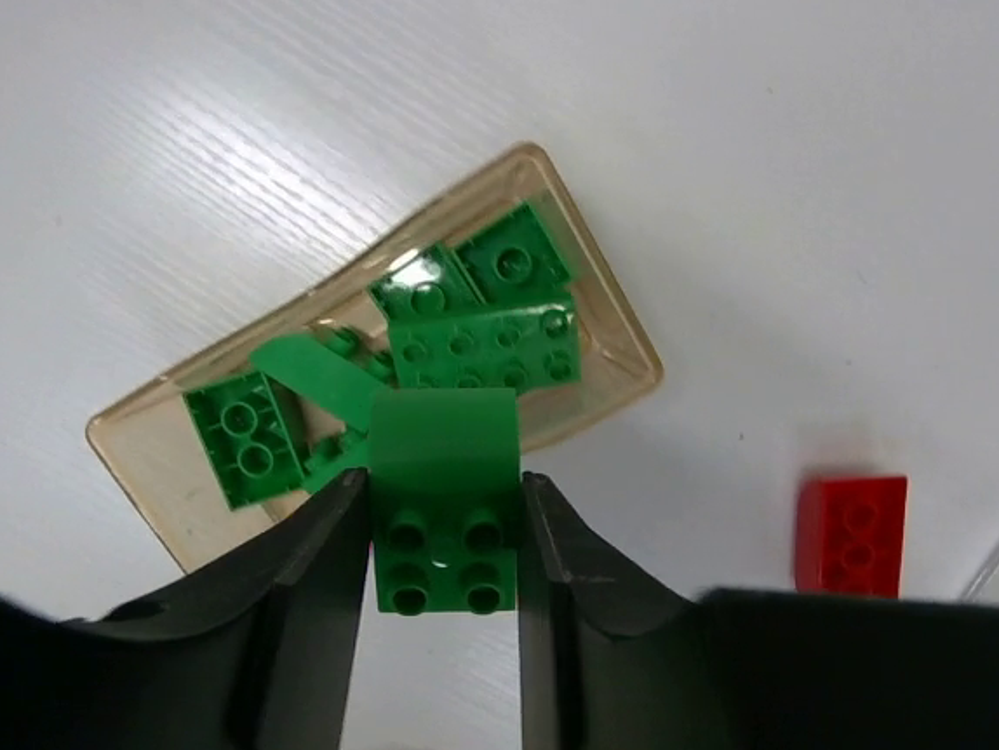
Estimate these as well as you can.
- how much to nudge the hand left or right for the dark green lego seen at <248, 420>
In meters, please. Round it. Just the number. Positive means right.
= -0.07
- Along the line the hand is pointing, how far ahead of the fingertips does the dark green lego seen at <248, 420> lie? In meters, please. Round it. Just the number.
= 0.08
